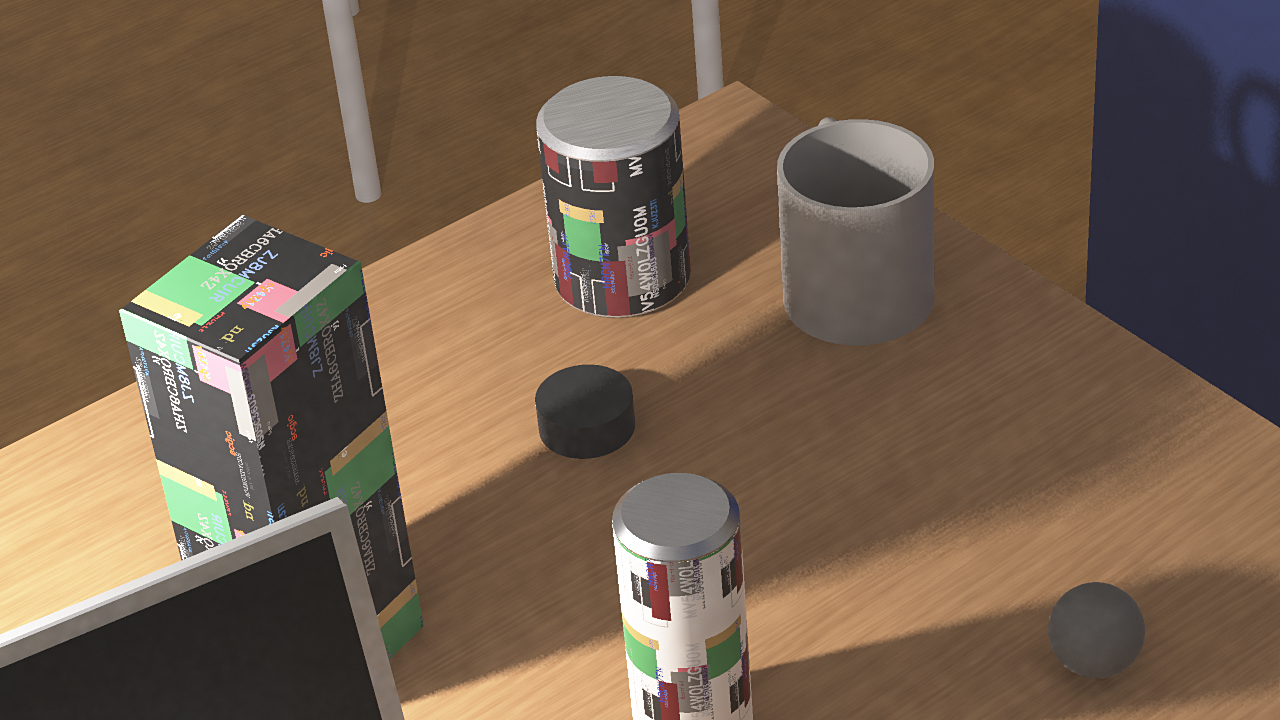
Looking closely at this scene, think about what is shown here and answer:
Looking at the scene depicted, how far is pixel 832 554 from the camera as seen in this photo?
1.278m

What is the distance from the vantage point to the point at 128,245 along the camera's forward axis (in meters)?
2.869

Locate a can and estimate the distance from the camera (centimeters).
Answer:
[614, 196], 137.1 centimeters

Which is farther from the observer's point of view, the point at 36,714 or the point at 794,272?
the point at 794,272

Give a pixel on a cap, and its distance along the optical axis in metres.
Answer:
[585, 411], 1.339 metres

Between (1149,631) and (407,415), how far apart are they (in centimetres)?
39.5

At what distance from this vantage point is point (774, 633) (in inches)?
48.82

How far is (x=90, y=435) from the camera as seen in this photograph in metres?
1.384

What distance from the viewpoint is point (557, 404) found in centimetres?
134.4

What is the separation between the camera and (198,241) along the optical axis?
286.6cm

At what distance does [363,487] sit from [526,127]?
6.023 ft

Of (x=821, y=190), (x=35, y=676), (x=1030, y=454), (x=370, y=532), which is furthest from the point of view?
(x=821, y=190)

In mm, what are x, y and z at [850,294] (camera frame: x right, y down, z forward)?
(108, -34, 1375)

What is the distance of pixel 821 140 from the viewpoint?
4.601ft

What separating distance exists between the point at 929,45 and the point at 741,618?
78.52 inches

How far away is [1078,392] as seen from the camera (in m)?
1.355

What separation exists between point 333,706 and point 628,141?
0.411 meters

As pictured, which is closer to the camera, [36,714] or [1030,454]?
[36,714]

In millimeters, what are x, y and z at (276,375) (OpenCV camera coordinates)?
(-149, 6, 1099)
